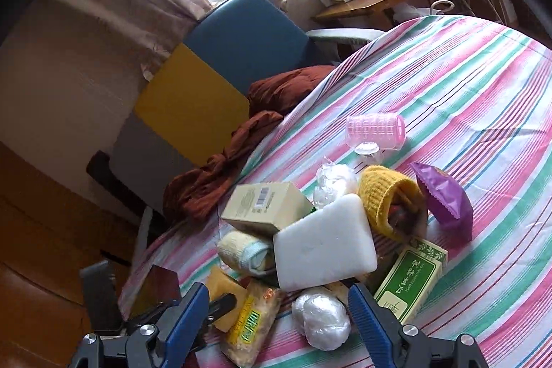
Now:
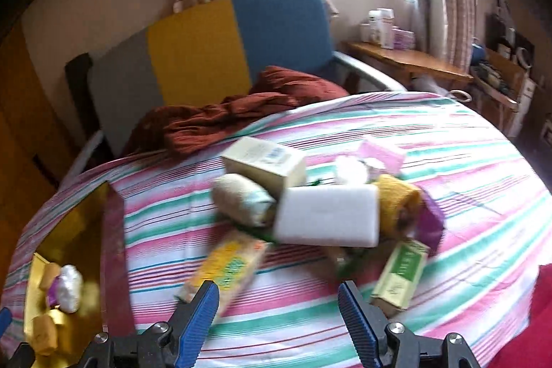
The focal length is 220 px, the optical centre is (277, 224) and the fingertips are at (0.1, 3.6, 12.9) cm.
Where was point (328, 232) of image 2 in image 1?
[319, 270]
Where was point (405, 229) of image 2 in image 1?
[415, 225]
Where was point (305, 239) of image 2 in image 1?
[301, 285]
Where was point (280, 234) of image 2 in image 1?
[280, 284]
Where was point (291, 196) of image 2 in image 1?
[279, 242]
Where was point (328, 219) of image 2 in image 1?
[316, 256]
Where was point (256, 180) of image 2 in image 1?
[254, 229]
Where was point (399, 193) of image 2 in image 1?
[383, 193]
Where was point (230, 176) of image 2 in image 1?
[228, 236]
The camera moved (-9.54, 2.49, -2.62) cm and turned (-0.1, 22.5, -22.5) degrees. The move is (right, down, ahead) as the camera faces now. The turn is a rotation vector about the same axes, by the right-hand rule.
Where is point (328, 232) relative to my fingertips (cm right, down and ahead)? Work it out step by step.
Match in image 1: (319, 270)
Lens distortion: small
Corrected for the turn = (319, 270) rotated by (0.1, -22.5, 22.5) degrees = (212, 266)
Parallax in x = 212 - 328 = -116 px
Pixels from centre = 212 - 277 = -65 px
Depth = (focal length * move right - pixels from centre * move ahead) / parallax = (220 * (-9.54) - (-65) * (-2.62)) / (-116) = (-2098.8 - 170.3) / (-116) = -2269.1 / (-116) = 19.6 cm
Right of the camera = (x - centre x) * depth / focal length = (328 - 277) * 19.6 / 220 = 4.5 cm
Down from the camera = (y - centre y) * depth / focal length = (232 - 224) * 19.6 / 220 = 0.7 cm
Offset = (right, down, depth) - fingertips = (4.5, 0.7, 19.6) - (0.1, 3.6, 12.9) = (4.4, -2.9, 6.7) cm
Between the fingers? no
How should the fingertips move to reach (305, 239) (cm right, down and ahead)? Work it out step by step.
Match in image 1: (301, 285)
Lens distortion: small
Corrected for the turn = (301, 285) rotated by (0.1, -22.5, 22.5) degrees = (188, 275)
Parallax in x = 188 - 305 = -117 px
Pixels from centre = 188 - 277 = -89 px
Depth = (focal length * move right - pixels from centre * move ahead) / parallax = (220 * (-9.54) - (-89) * (-2.62)) / (-117) = (-2098.8 - 233.18) / (-117) = -2331.98 / (-117) = 19.9 cm
Right of the camera = (x - centre x) * depth / focal length = (305 - 277) * 19.9 / 220 = 2.5 cm
Down from the camera = (y - centre y) * depth / focal length = (239 - 224) * 19.9 / 220 = 1.4 cm
Offset = (right, down, depth) - fingertips = (2.5, 1.4, 19.9) - (0.1, 3.6, 12.9) = (2.4, -2.2, 7.0) cm
Between the fingers? no
